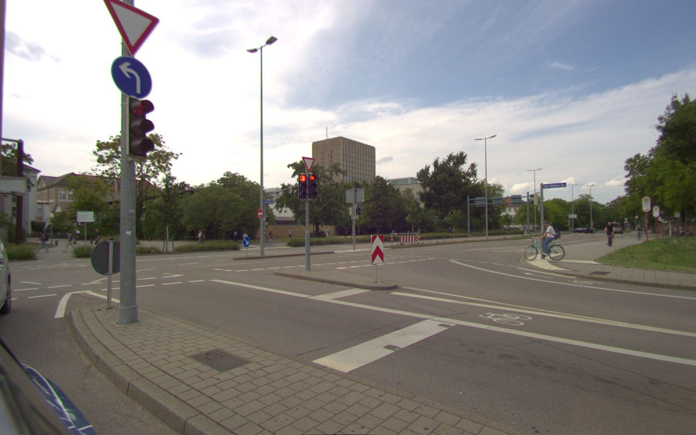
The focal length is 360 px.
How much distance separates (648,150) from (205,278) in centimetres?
7599

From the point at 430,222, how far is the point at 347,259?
198 feet

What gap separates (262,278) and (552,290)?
827 cm

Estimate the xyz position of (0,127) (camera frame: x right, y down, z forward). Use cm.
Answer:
(-4980, -1261, 5264)

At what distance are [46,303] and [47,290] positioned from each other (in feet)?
8.14

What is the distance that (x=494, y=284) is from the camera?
413 inches

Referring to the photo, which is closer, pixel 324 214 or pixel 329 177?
pixel 324 214

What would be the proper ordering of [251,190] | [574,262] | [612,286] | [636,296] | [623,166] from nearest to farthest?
[636,296] < [612,286] < [574,262] < [251,190] < [623,166]

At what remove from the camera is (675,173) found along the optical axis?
155 ft

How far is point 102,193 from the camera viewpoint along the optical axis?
204 feet

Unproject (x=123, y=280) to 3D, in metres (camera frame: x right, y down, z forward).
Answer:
(-6.77, 1.94, 11.18)

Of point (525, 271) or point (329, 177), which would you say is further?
point (329, 177)

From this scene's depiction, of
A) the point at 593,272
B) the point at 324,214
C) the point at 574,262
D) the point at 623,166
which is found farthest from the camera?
the point at 623,166

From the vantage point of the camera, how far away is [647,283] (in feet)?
35.5

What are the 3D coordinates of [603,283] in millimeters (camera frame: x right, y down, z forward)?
(8031, 2005, 11150)

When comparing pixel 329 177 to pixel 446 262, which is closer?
pixel 446 262

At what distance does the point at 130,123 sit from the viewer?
496 cm

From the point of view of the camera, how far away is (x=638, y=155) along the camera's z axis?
57.9m

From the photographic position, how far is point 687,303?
316 inches

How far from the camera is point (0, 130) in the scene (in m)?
52.7

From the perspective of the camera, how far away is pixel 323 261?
58.7ft

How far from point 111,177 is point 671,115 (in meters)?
62.9

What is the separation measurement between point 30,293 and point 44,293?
0.59m
